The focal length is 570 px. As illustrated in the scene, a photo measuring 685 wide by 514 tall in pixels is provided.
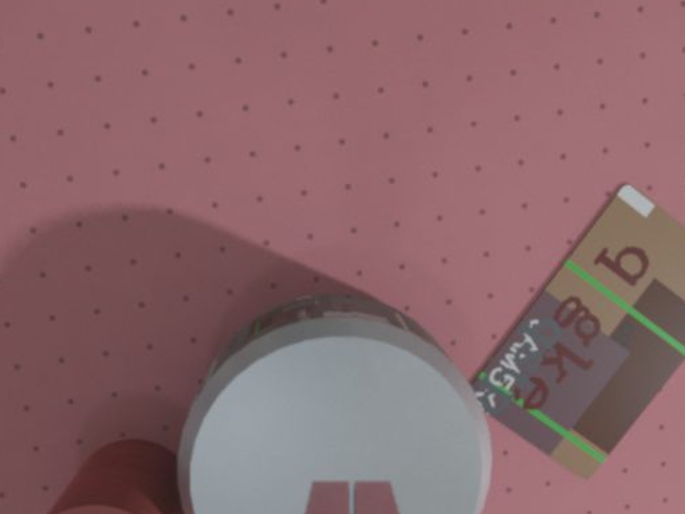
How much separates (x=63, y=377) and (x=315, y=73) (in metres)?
0.121

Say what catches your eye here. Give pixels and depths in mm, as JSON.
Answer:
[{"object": "can", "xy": [330, 423], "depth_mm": 147}, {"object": "card", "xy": [606, 333], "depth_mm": 186}]

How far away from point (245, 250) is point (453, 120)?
75 mm

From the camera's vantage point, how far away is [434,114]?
0.171 metres

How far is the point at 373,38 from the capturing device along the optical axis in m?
0.166

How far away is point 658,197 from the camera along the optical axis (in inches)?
7.12

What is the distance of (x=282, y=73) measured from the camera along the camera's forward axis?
166mm

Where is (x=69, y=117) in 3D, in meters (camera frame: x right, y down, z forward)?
(-0.079, -0.041, 0.163)

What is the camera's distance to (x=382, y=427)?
148mm

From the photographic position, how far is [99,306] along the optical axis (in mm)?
173

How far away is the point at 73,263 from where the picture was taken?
0.557 feet

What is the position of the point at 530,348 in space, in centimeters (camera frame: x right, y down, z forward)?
(6.1, 3.0, 18.5)

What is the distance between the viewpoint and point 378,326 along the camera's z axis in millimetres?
147

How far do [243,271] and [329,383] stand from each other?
48 millimetres

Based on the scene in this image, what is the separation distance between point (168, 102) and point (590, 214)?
0.134m
